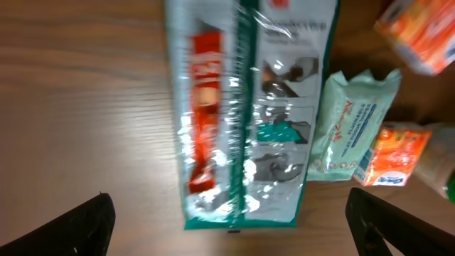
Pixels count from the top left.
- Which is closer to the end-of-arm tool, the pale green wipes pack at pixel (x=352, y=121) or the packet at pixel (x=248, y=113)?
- the packet
